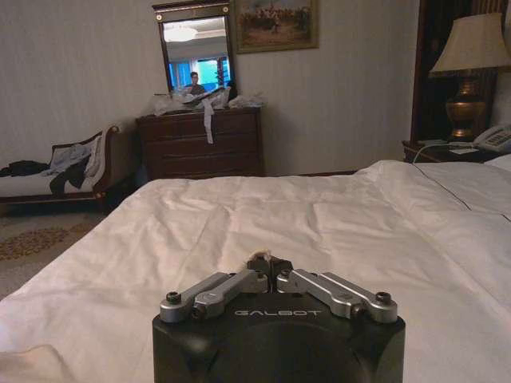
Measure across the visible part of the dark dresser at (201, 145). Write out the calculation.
Actual size ~ 115.0 cm
Opposite edges: (142, 149), (261, 141)
Size in the image = sqrt((261 - 142)**2 + (149 - 141)**2) = 119 px
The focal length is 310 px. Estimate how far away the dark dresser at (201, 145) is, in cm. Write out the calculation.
Depth = focal length * actual size / size in the image = 310 * 115.0 / 119 = 299.6 cm
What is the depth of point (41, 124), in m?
3.498
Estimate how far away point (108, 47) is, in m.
3.214
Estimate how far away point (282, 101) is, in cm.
331.1
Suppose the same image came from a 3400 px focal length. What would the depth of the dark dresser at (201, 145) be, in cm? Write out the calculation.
Depth = focal length * actual size / size in the image = 3400 * 115.0 / 119 = 3285.7 cm
